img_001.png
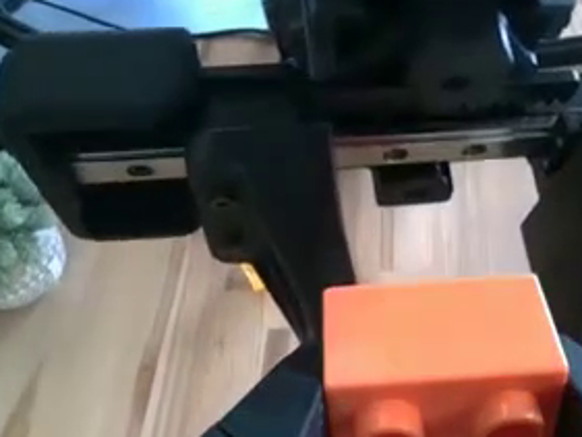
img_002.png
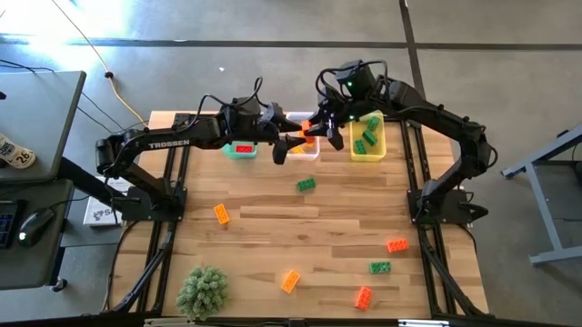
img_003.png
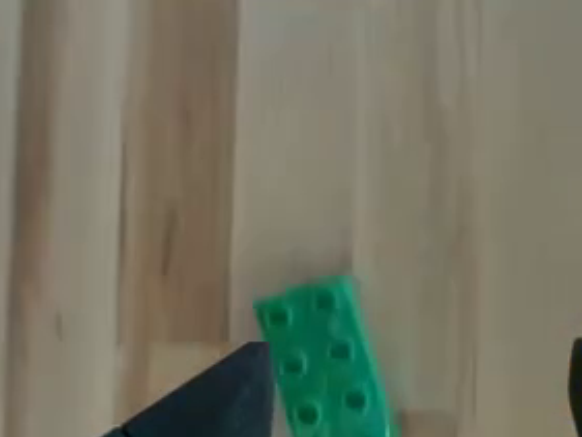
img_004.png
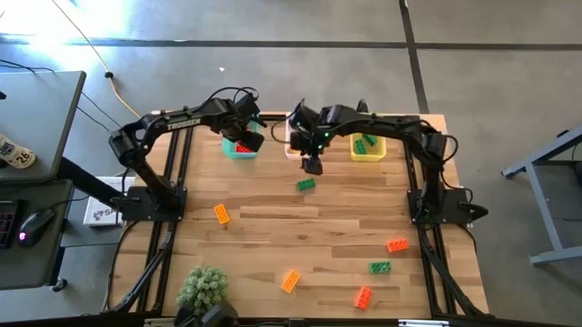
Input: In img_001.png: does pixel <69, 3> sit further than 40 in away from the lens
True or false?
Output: True
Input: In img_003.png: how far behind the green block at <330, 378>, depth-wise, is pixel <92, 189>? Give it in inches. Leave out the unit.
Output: 1.9
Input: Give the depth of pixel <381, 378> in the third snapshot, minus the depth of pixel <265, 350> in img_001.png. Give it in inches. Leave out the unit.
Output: -11.5
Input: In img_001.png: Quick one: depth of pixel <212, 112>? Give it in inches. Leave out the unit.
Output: 6.5
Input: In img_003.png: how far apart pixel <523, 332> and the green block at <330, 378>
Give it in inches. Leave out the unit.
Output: 2.7
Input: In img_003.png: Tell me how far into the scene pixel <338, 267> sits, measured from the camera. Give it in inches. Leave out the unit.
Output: 9.4
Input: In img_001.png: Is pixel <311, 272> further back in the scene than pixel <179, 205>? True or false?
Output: False
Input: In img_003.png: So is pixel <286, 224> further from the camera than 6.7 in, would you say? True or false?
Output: True
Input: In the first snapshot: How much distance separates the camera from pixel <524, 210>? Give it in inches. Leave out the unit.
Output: 21.4
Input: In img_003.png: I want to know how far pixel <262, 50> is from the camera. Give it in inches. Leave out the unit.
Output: 9.9
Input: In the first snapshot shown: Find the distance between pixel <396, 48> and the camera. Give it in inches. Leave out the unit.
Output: 6.0
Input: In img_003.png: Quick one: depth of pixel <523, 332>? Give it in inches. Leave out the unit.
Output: 8.7
